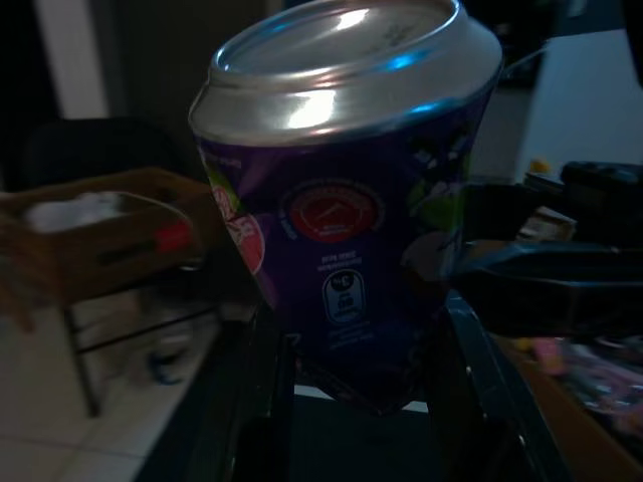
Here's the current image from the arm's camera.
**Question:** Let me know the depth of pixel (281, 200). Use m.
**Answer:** 0.060

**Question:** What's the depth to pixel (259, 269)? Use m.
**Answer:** 0.067

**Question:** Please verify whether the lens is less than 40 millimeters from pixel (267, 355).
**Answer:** no

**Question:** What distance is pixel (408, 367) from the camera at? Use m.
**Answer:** 0.080

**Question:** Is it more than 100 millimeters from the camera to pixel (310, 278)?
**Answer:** no

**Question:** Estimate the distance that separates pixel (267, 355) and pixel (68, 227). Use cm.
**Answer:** 92.8

